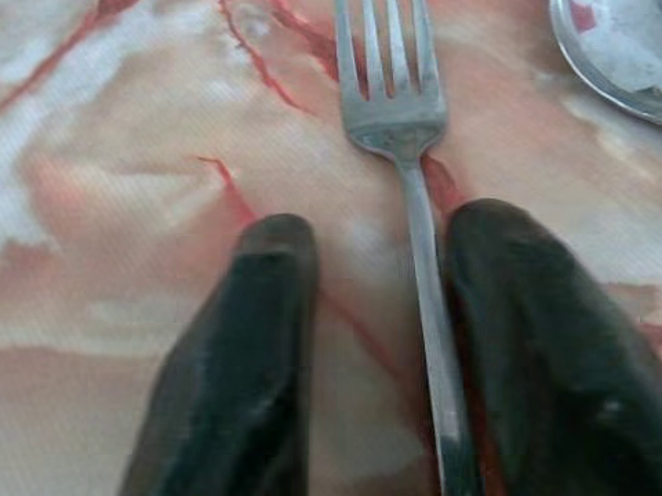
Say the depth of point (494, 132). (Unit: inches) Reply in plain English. Around 4.6 in.
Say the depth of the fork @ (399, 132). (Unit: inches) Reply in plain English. Around 4.7 in.
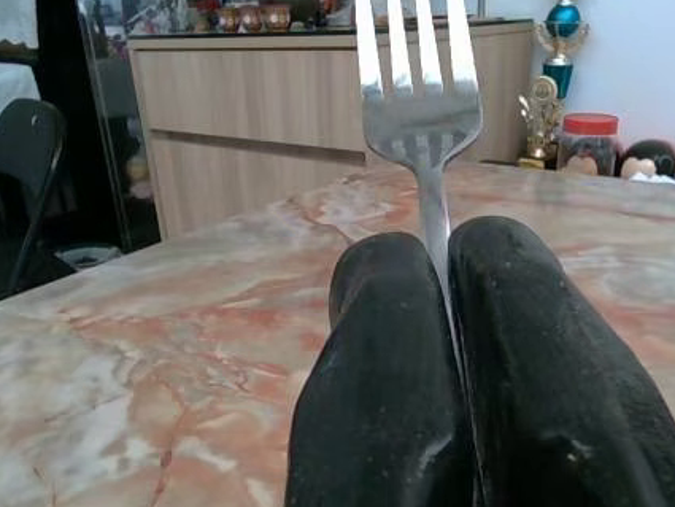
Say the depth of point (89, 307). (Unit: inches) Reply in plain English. Around 18.7 in.
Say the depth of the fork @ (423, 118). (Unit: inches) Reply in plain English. Around 4.7 in.
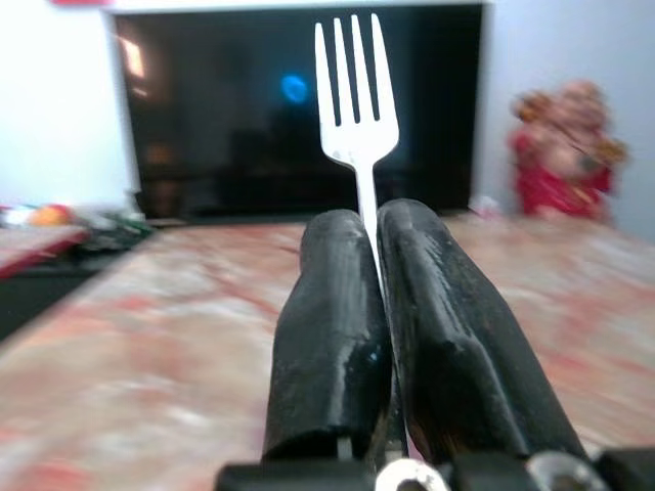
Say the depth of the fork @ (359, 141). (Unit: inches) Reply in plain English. Around 4.6 in.
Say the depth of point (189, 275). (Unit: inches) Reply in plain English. Around 25.4 in.
